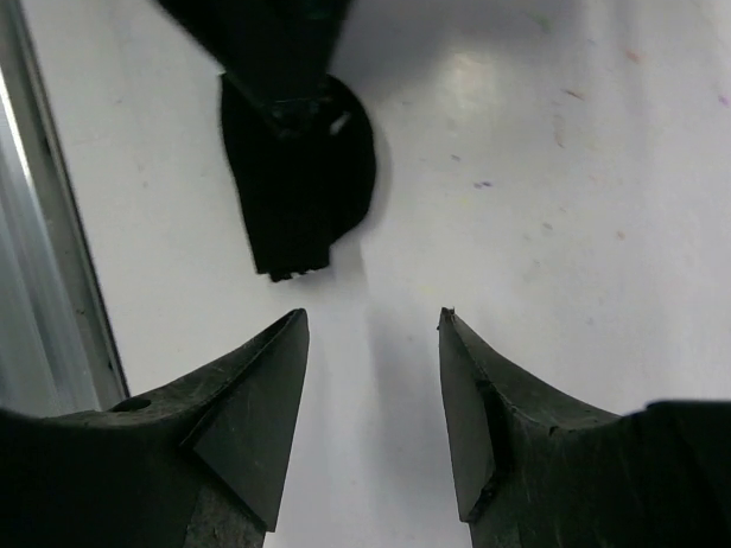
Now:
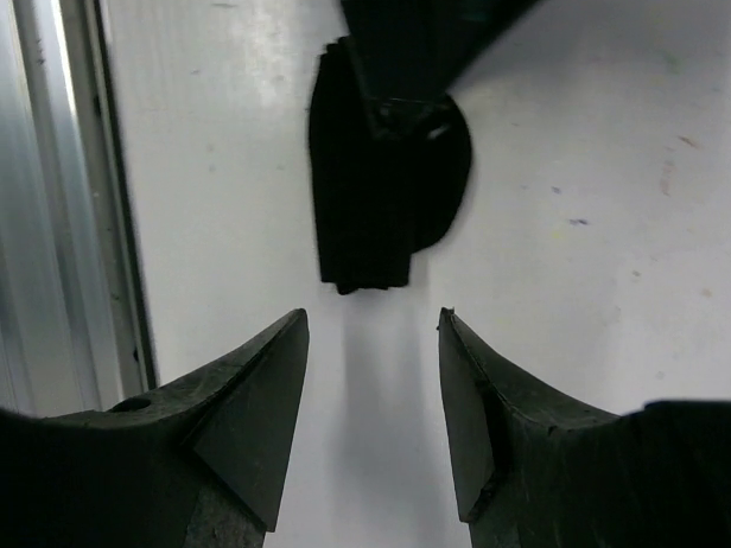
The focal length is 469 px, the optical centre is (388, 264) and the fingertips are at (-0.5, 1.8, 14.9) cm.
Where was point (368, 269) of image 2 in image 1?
[298, 257]
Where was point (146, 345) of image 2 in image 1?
[116, 355]
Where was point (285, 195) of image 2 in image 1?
[212, 199]
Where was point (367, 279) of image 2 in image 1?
[296, 265]
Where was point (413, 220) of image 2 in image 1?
[327, 205]
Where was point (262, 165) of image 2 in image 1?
[187, 175]
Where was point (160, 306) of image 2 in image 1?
[121, 317]
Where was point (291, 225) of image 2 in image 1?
[222, 226]
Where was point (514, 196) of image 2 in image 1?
[419, 169]
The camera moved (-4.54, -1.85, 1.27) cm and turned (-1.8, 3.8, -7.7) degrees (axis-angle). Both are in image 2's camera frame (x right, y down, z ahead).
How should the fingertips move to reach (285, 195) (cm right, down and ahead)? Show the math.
Match in image 1: (212, 199)
Lens distortion: small
Without the rotation = (212, 199) rotated by (1.8, -3.8, 7.7) degrees = (186, 156)
Parallax in x = 186 - 285 = -99 px
Pixels from centre = 186 - 388 = -202 px
Depth = (focal length · move right - pixels from centre · move ahead) / parallax = (469 · (-4.54) - (-202) · 1.27) / (-99) = (-2129.26 - (-256.54)) / (-99) = -1872.72 / (-99) = 18.9 cm
Right of the camera = (x - centre x) · depth / focal length = (285 - 388) · 18.9 / 469 = -4.2 cm
Down from the camera = (y - centre y) · depth / focal length = (195 - 264) · 18.9 / 469 = -2.8 cm
Offset = (right, down, depth) - fingertips = (-4.2, -2.8, 18.9) - (-0.5, 1.8, 14.9) = (-3.7, -4.6, 4.0) cm
Would closing now pinch that exact spot? no
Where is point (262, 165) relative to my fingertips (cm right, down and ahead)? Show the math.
Match in image 1: (187, 175)
Lens distortion: small
Without the rotation = (187, 175) rotated by (1.8, -3.8, 7.7) degrees = (163, 127)
Parallax in x = 163 - 262 = -99 px
Pixels from centre = 163 - 388 = -225 px
Depth = (focal length · move right - pixels from centre · move ahead) / parallax = (469 · (-4.54) - (-225) · 1.27) / (-99) = (-2129.26 - (-285.75)) / (-99) = -1843.51 / (-99) = 18.6 cm
Right of the camera = (x - centre x) · depth / focal length = (262 - 388) · 18.6 / 469 = -5.0 cm
Down from the camera = (y - centre y) · depth / focal length = (165 - 264) · 18.6 / 469 = -3.9 cm
Offset = (right, down, depth) - fingertips = (-5.0, -3.9, 18.6) - (-0.5, 1.8, 14.9) = (-4.5, -5.7, 3.7) cm
Would closing now pinch that exact spot? no
